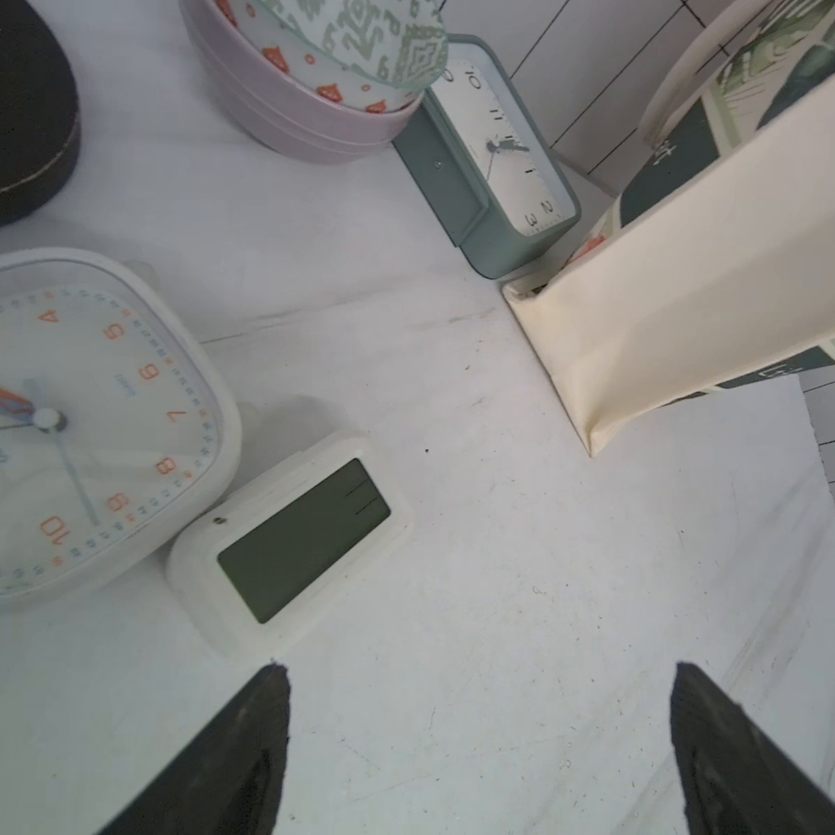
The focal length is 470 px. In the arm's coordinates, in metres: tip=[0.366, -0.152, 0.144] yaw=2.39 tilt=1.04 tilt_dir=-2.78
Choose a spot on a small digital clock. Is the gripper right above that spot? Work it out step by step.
Small digital clock: at (295, 538)
Where the gripper would land: (276, 662)
Offset right in the picture ≈ -0.009 m, ignoring height (the point only appears right of the landing spot because of the viewpoint)
Offset up in the picture ≈ 0.041 m
Picture right, in the arm's axes = (cos(yaw), sin(yaw)) = (cos(2.39), sin(2.39)) = (-0.731, 0.683)
Picture up, in the arm's axes = (-sin(yaw), cos(yaw)) = (-0.683, -0.731)
Move = offset right × picture right + offset up × picture up = -0.009 × (-0.731, 0.683) + 0.041 × (-0.683, -0.731) = (-0.021, -0.036) m
New position = tip + move = (0.366, -0.152) + (-0.021, -0.036) = (0.345, -0.188) m
Length of the move = √((-0.021)² + (-0.036)²) = 0.042 m
Lined up (within 0.02 m)? 0.042 ≥ 0.02, so no
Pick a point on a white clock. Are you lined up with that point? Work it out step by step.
White clock: at (3, 426)
Where the gripper would land: (276, 662)
Offset right in the picture ≈ -0.098 m
Offset up in the picture ≈ 0.061 m
Picture right, in the arm's axes = (cos(yaw), sin(yaw)) = (cos(2.39), sin(2.39)) = (-0.731, 0.683)
Picture up, in the arm's axes = (-sin(yaw), cos(yaw)) = (-0.683, -0.731)
Move = offset right × picture right + offset up × picture up = -0.098 × (-0.731, 0.683) + 0.061 × (-0.683, -0.731) = (0.030, -0.112) m
New position = tip + move = (0.366, -0.152) + (0.030, -0.112) = (0.396, -0.264) m
Length of the move = √(0.030² + (-0.112)²) = 0.116 m
Lined up (within 0.02 m)? 0.116 ≥ 0.02, so no
